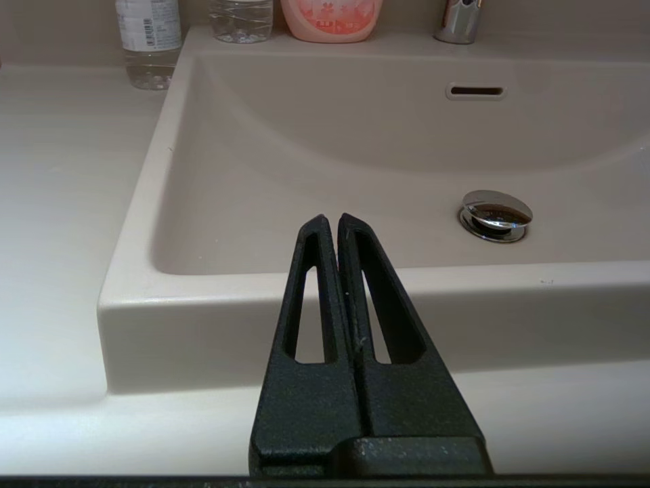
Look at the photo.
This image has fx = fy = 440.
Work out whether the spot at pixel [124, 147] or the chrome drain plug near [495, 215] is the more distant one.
the chrome drain plug near [495, 215]
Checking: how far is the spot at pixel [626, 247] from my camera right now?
about 40.3 cm
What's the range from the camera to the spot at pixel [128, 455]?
about 16.5 cm
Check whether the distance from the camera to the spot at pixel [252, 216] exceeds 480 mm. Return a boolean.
false
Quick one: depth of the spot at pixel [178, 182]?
about 23.4 cm
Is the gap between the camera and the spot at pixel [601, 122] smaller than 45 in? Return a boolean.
true
